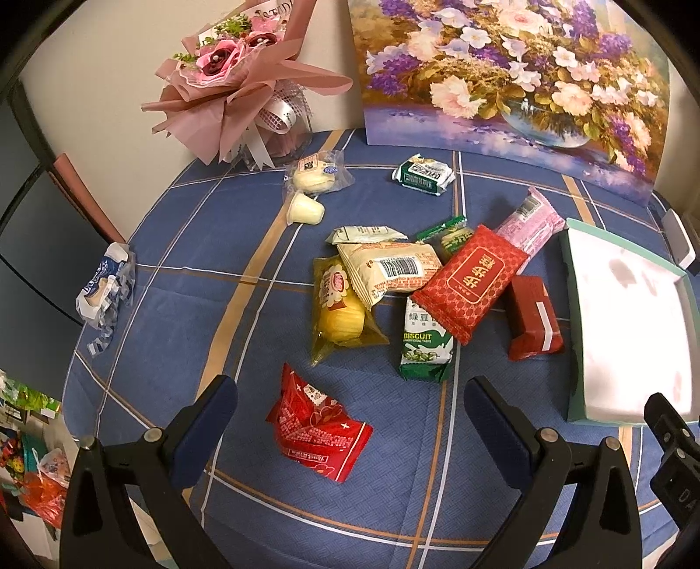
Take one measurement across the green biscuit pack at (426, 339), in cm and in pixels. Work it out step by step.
Physical size ~ 4.2 cm
Opposite edges: (402, 337), (454, 343)
Apparent size = sqrt((454 - 402)**2 + (343 - 337)**2) = 52 px
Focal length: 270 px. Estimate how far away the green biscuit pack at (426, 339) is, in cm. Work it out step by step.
Depth = focal length * physical size / apparent size = 270 * 4.2 / 52 = 21.8 cm
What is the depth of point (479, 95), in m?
0.28
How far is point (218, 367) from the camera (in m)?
0.25
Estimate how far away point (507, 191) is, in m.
0.31
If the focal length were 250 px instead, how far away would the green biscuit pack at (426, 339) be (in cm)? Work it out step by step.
Depth = focal length * physical size / apparent size = 250 * 4.2 / 52 = 20.2 cm
